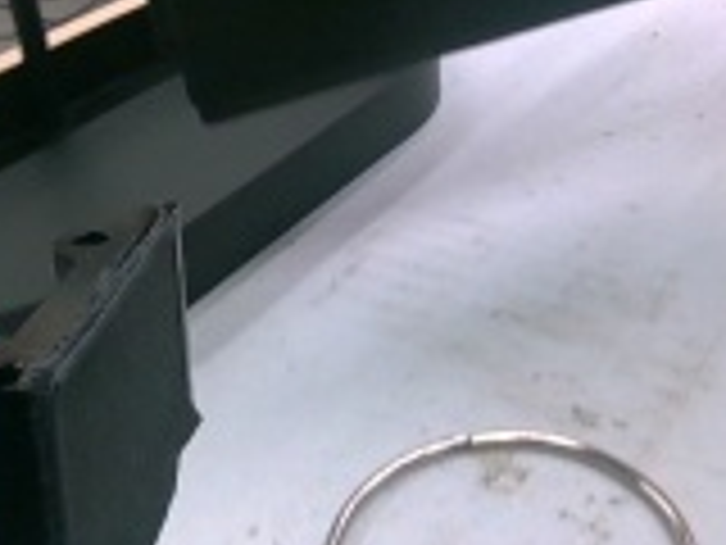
The 3D distance between the point at [197, 202] and the point at [256, 2] comes to 12.8 centimeters.
The point at [165, 533] has a depth from the camera of 25.3 centimeters.
Along the camera's viewing axis, the point at [197, 202] is 38.5 centimeters out.
From the lens, the point at [88, 52] is about 45.6 centimeters away.
The real-world distance between the point at [133, 70] and the point at [165, 533] is approximately 28.5 centimeters.
Given the point at [133, 70] and the point at [374, 474], the farther one from the lens is the point at [133, 70].
The distance from the camera to the point at [256, 2] is 27.0 centimeters.
The distance between the lens and the point at [546, 279] is 32.7 centimeters.
